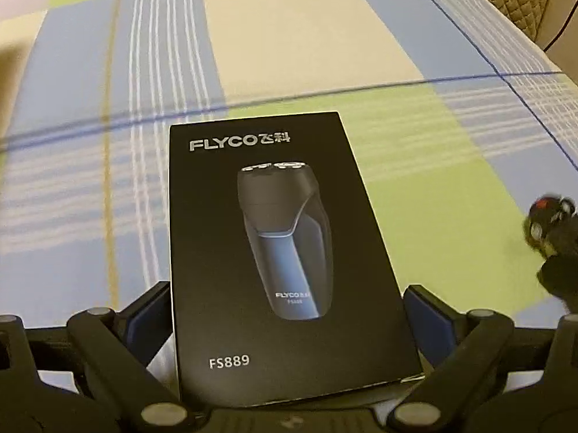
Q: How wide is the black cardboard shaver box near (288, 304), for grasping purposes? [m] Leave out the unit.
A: 0.074
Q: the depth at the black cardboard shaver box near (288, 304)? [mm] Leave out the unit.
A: 135
